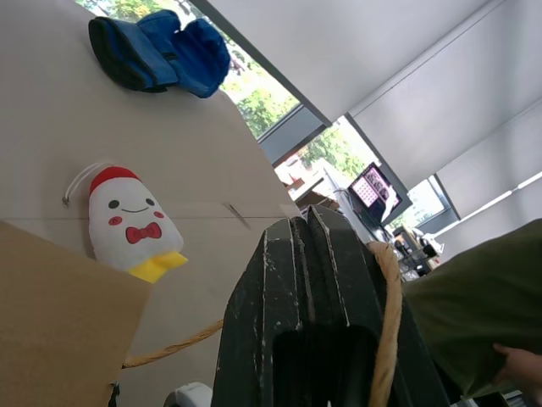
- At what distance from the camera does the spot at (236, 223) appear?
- 50.9 centimetres
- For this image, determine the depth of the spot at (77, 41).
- 46.3 centimetres
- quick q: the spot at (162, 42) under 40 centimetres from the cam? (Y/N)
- N
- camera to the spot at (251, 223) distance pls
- 55.1 centimetres
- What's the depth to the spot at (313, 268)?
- 6.9 centimetres
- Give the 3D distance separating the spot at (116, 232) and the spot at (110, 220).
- 1.4 centimetres
